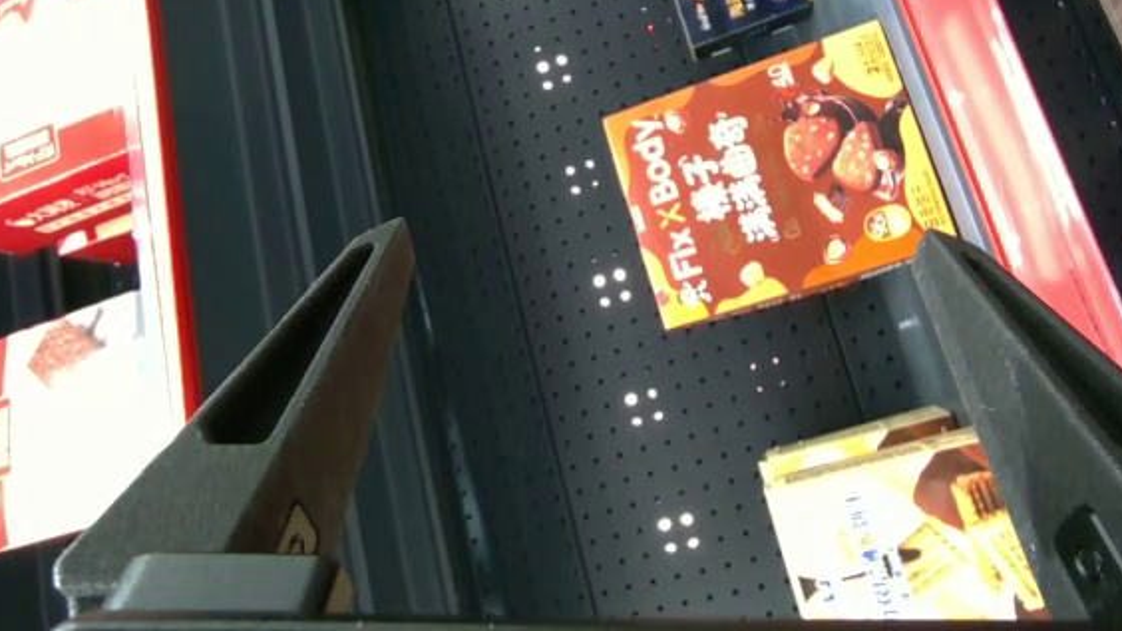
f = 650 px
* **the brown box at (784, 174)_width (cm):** 17.0
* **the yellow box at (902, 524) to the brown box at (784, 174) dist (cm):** 20.5
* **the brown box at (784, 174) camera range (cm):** 37.2
